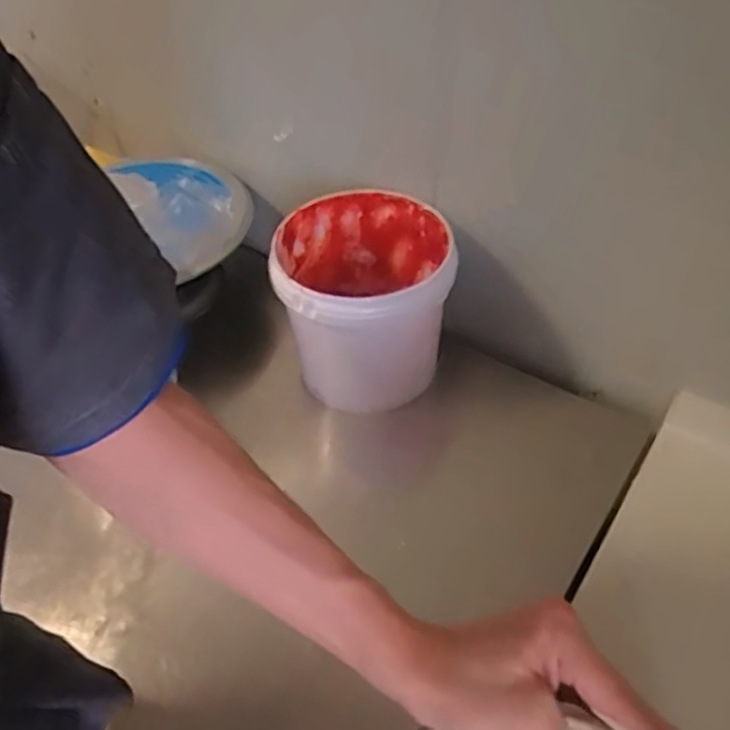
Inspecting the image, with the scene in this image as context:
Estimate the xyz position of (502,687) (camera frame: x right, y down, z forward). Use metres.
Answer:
(0.067, 0.159, 0.339)

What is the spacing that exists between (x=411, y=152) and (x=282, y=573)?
1.900 feet

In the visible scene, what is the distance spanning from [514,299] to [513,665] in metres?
0.535

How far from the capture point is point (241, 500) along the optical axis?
38.0 centimetres

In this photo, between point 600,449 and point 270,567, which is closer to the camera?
point 270,567

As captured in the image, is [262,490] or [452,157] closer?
[262,490]

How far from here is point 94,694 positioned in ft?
1.440

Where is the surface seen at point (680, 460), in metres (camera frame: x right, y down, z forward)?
(0.359, 0.109, 0.778)

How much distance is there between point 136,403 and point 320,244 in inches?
20.00

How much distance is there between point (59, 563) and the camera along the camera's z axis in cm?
71.1

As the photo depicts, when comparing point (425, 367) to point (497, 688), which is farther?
point (425, 367)

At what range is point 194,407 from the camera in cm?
39.5

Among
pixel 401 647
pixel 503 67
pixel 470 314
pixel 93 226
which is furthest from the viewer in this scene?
pixel 470 314

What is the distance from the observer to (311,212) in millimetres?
816

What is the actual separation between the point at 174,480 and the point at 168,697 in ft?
1.125

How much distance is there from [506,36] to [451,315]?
0.343m

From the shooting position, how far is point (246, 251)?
100.8 cm

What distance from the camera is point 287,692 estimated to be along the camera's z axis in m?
0.639

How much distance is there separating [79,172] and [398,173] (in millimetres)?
575

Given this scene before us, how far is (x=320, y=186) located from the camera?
0.906 m

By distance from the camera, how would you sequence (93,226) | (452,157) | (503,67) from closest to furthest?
(93,226) < (503,67) < (452,157)

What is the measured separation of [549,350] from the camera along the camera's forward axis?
2.708 feet

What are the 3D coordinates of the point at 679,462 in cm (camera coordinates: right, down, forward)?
(35.8, 11.1, 77.9)
